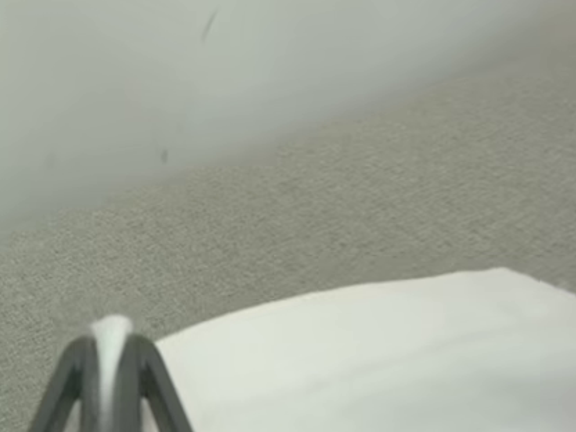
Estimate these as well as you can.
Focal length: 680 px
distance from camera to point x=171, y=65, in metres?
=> 0.426
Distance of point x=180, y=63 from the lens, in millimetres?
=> 431
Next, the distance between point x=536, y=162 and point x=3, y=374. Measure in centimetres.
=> 29.0
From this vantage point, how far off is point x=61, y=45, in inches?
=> 14.4
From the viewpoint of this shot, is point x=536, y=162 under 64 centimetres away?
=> Yes
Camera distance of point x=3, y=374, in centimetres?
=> 21.0
